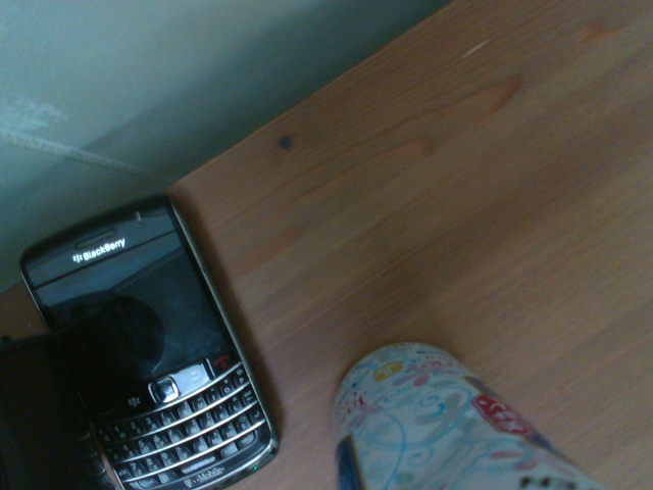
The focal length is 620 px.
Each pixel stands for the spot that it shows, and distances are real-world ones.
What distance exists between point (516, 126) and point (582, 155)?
0.089 feet

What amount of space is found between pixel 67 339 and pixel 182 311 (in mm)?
40

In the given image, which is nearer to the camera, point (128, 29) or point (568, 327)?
point (128, 29)

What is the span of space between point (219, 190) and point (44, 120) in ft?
0.199

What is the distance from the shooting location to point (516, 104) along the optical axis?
23.0 cm

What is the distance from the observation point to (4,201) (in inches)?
9.12

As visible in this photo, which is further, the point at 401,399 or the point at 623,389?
the point at 623,389

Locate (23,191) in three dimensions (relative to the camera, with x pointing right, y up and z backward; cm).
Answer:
(-11.4, 1.8, -23.4)

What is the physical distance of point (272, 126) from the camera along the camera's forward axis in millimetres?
225

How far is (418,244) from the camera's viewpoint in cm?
23.1

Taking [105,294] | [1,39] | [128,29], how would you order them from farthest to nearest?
[105,294] > [128,29] > [1,39]

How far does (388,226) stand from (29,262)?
127mm

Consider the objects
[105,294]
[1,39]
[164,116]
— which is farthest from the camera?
[164,116]

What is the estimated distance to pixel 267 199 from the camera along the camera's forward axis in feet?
0.742

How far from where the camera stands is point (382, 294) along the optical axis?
231 mm

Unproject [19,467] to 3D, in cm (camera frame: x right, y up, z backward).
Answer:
(-7.7, -5.7, -15.5)

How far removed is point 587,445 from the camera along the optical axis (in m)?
0.238

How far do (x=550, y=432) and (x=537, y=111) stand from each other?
121mm

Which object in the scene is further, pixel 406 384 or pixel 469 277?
pixel 469 277

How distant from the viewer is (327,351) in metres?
0.231

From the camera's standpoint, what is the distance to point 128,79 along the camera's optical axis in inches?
8.13

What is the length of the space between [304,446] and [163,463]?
0.051 metres

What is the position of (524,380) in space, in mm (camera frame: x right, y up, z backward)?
(74, -53, -235)
